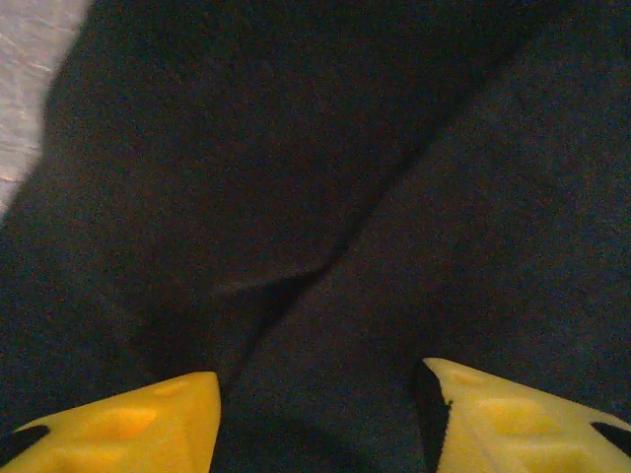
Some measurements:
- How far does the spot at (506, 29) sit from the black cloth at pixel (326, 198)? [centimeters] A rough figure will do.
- 5 centimeters
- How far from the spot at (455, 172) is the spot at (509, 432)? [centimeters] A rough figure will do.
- 5 centimeters
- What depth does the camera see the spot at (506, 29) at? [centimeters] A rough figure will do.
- 7 centimeters
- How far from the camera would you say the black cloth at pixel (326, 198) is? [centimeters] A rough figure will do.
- 9 centimeters
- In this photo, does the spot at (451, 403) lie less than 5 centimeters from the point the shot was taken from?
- No
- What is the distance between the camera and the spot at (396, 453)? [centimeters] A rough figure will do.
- 11 centimeters
